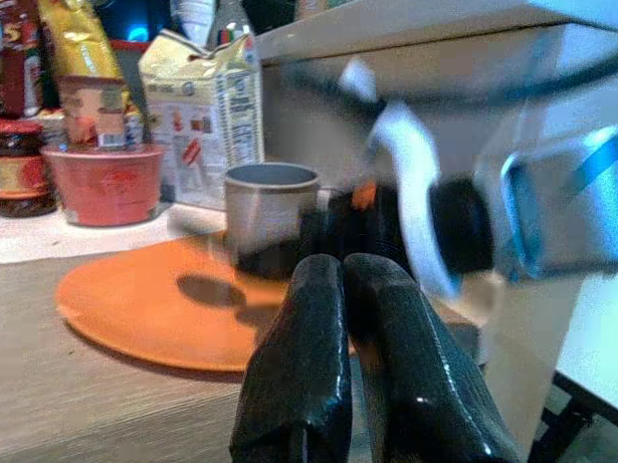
pixel of the grey cup ... (269,207)
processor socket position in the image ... not found
Euclidean distance point (371,13) to point (445,203) ... 0.26 metres
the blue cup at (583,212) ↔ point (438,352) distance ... not in the image
